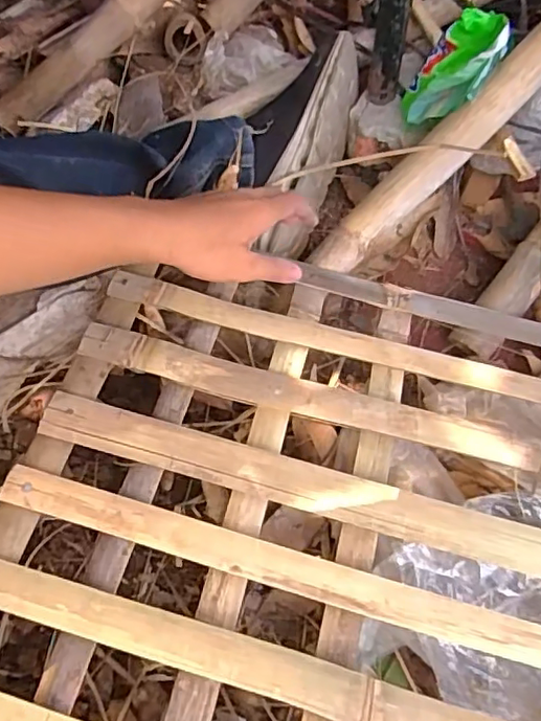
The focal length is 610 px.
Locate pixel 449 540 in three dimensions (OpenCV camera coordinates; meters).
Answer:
(0.128, 0.128, 0.451)

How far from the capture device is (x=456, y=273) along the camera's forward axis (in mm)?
683

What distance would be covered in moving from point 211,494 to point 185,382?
102mm

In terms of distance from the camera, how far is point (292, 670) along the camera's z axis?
0.401 metres

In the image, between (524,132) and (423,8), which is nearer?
(524,132)

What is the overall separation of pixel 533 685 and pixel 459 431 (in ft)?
0.599

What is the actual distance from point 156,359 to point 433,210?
38.0 centimetres

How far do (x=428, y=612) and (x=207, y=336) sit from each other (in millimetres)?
279

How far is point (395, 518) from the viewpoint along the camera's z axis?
17.99 inches

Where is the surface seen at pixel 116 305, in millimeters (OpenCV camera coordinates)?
(-143, -53, 559)

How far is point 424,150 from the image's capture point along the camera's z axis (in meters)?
0.582

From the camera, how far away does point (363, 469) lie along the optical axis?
1.609 ft

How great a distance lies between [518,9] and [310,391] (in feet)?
2.236

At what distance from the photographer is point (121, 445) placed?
1.570 ft

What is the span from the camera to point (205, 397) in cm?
58.3

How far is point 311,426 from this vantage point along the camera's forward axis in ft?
1.743

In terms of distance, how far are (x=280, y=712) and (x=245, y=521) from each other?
13.6cm

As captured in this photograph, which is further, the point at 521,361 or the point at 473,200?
the point at 473,200

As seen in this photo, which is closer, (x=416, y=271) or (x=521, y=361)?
(x=521, y=361)

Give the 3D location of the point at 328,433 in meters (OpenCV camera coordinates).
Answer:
(0.048, 0.060, 0.527)

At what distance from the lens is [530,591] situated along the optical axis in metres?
0.471
